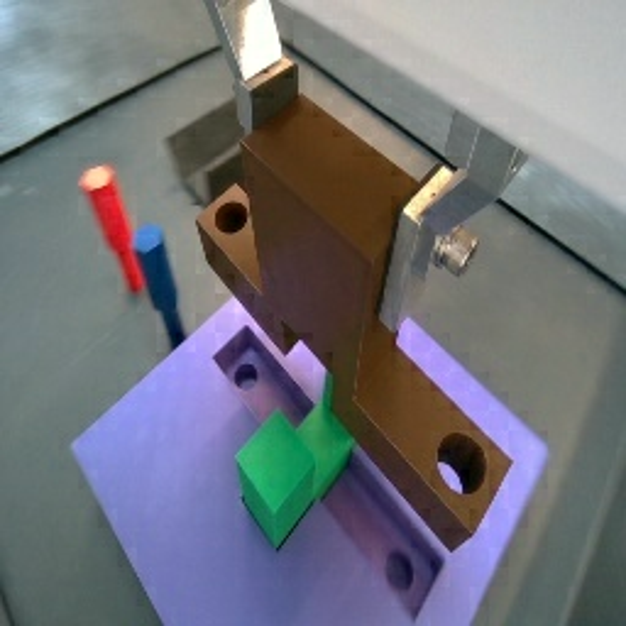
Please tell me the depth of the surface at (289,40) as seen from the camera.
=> 23.8 inches from the camera.
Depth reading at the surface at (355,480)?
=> About 10.6 inches.
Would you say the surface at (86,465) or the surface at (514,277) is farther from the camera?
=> I'd go with the surface at (514,277).
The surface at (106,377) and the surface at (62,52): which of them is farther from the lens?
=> The surface at (62,52) lies farther out.
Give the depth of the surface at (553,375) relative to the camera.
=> 13.9 inches.
